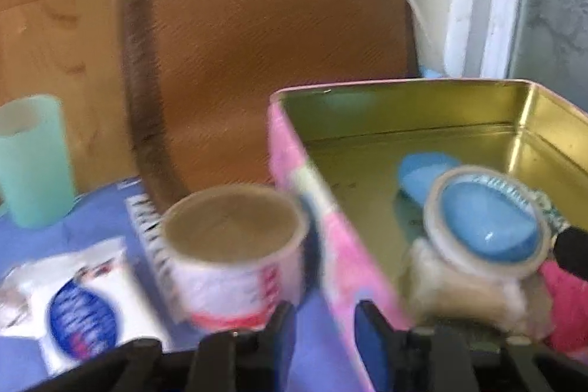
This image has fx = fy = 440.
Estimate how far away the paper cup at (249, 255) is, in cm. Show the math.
True size: about 7.4 cm
Edges: (167, 261), (303, 252)
Size in the image = sqrt((303 - 167)^2 + (261 - 252)^2) = 136 px
Distance = focal length * true size / size in the image = 440 * 7.4 / 136 = 23.9 cm
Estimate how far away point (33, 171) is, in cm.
30.8
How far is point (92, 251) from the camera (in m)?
0.255
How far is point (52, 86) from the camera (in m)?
0.368
